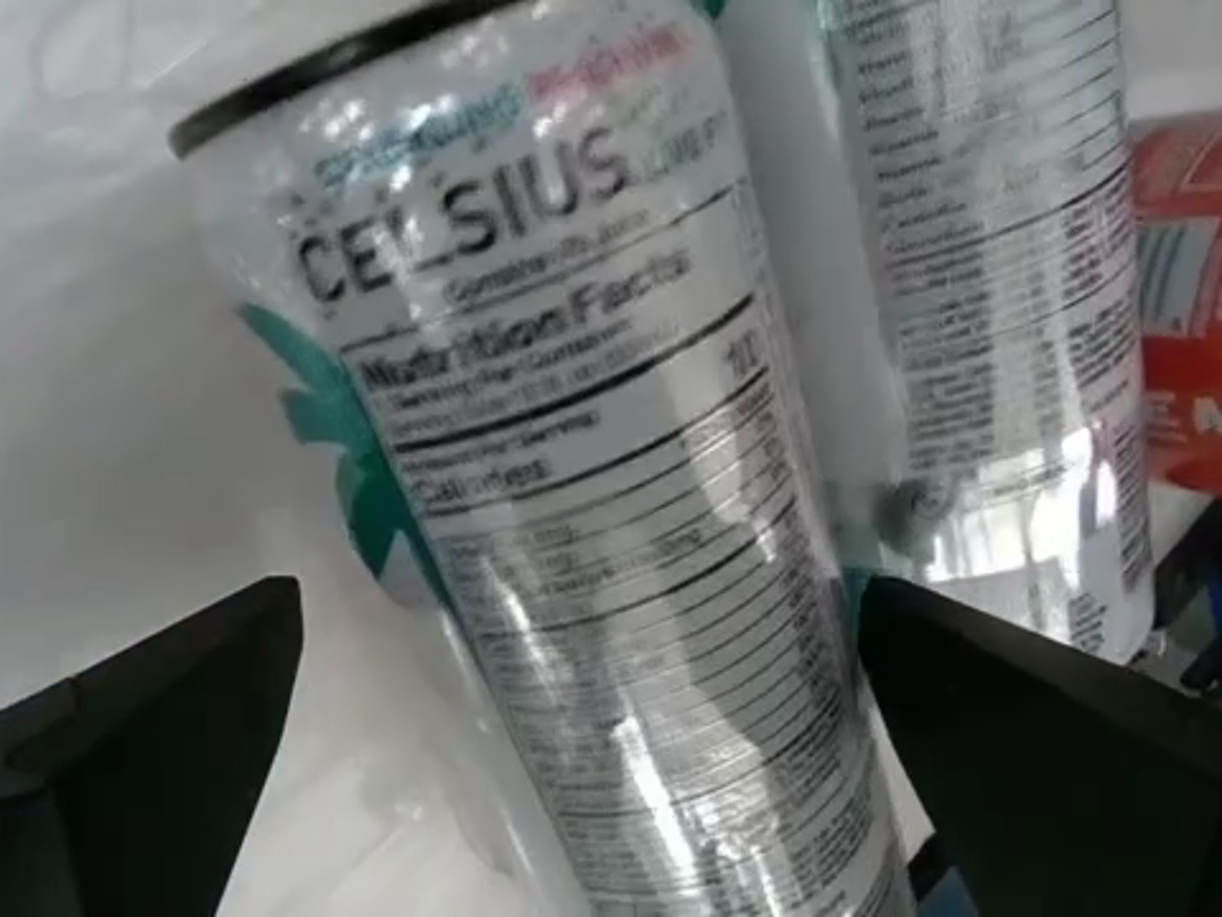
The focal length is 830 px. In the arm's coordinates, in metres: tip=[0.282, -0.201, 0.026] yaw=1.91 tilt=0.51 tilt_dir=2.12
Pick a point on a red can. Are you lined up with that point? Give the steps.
Red can: at (1218, 281)
Where the gripper would land: (480, 549)
Error right in the picture: about 0.097 m
Error up in the picture: about 0.042 m
Picture right, in the arm's axes = (cos(yaw), sin(yaw)) = (cos(1.91), sin(1.91)) = (-0.333, 0.943)
Picture up, in the arm's axes = (-sin(yaw), cos(yaw)) = (-0.943, -0.333)
Move = error right * picture right + error up * picture up = 0.097 * (-0.333, 0.943) + 0.042 * (-0.943, -0.333) = (-0.072, 0.077) m
New position = tip + move = (0.282, -0.201) + (-0.072, 0.077) = (0.210, -0.124) m
Distance to move = sqrt((-0.072)^2 + 0.077^2) = 0.105 m
Lined up (within 0.02 m)? 0.105 >= 0.02, so no
